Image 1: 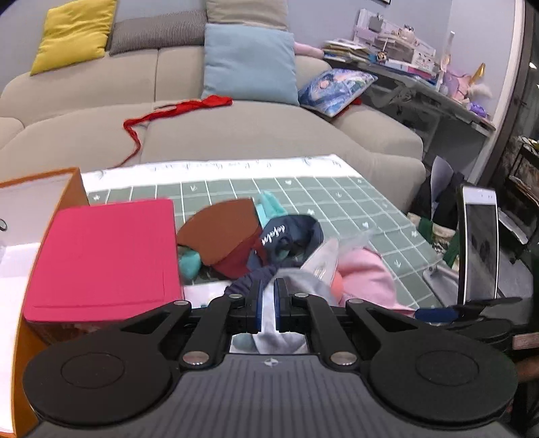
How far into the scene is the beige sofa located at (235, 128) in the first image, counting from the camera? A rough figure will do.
68 cm
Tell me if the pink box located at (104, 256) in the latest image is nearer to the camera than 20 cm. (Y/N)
Y
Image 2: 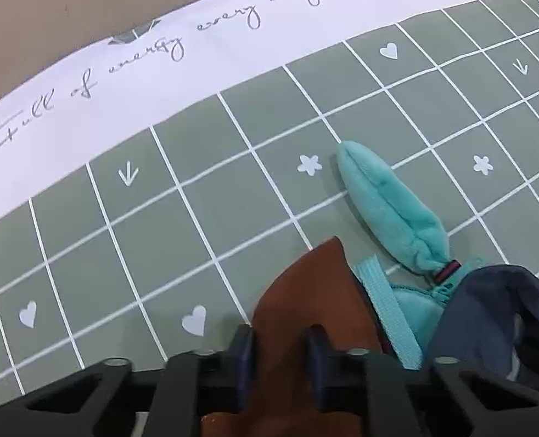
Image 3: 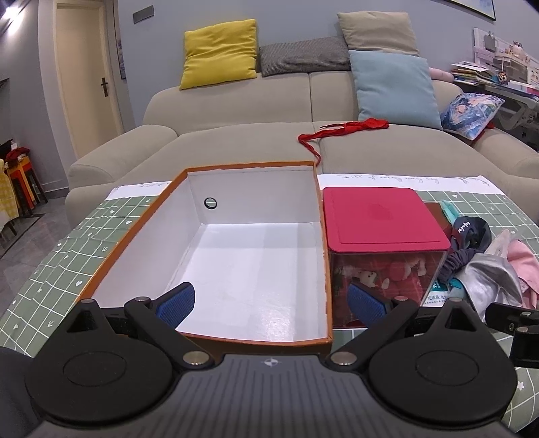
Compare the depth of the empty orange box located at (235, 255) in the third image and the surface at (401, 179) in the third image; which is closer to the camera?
the empty orange box located at (235, 255) in the third image
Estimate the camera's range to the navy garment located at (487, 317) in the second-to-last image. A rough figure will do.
15 cm
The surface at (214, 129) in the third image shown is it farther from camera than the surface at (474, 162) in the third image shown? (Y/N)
Y
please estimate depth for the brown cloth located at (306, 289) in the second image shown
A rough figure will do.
14 cm
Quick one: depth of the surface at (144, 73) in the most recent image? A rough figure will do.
127 cm
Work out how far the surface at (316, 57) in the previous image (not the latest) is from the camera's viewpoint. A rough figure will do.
25 cm
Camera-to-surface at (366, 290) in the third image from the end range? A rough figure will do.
26 cm
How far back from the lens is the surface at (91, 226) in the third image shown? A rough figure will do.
50 cm
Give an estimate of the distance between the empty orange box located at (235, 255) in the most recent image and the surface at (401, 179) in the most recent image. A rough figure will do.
44 cm
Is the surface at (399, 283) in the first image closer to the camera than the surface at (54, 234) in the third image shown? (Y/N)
Y
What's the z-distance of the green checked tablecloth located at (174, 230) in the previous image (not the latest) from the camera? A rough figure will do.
22 cm
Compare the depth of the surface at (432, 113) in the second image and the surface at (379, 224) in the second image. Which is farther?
the surface at (432, 113) in the second image
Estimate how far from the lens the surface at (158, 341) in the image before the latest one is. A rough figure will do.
20 cm
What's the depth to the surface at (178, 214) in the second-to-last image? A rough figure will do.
22 cm
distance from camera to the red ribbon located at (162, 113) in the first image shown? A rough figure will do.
67 cm
